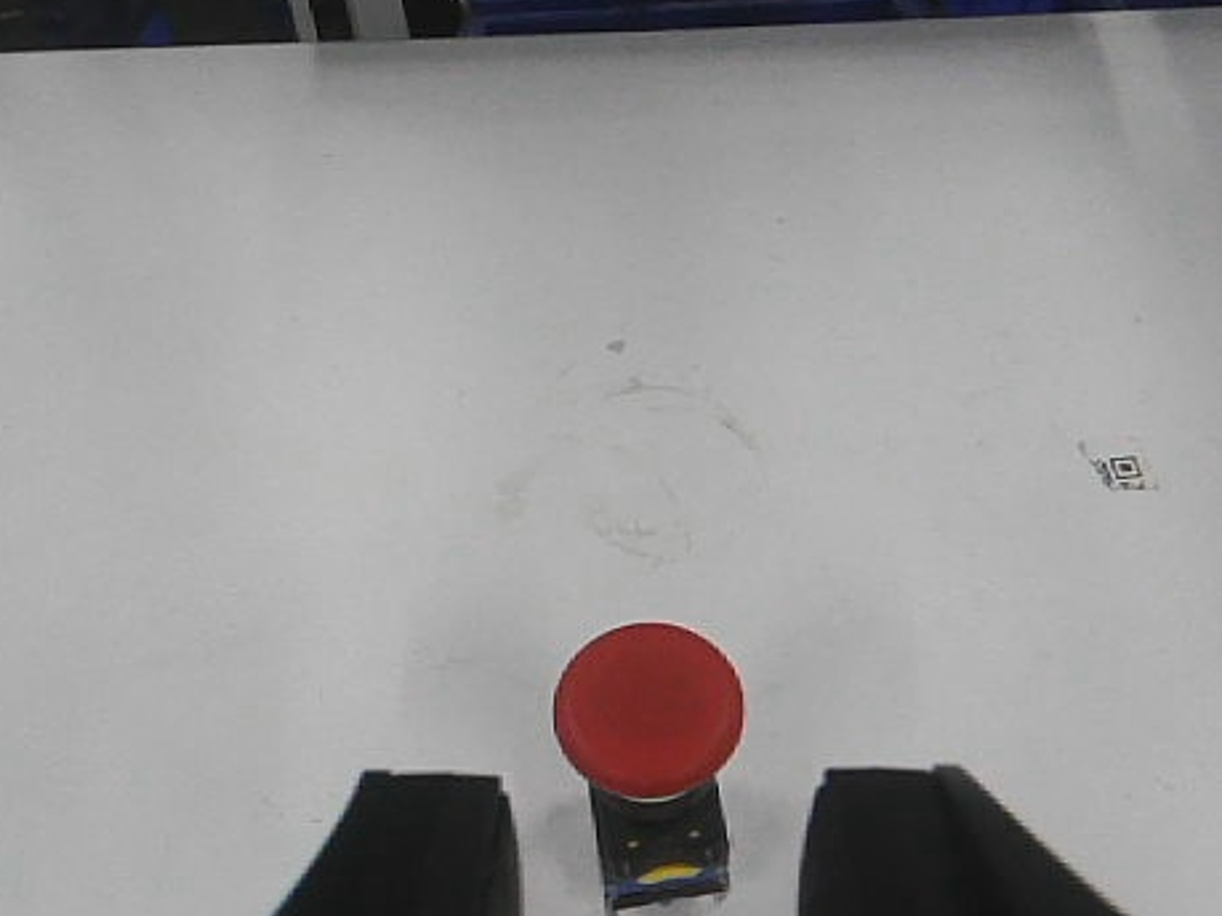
Could you tell me whether the red domed push-button at (648, 701) would fit into a gap 20 millimeters wide? Yes or no?
No.
Report the depth value at the red domed push-button at (648, 701). I need it in mm. A rough figure will do. Number only.
265
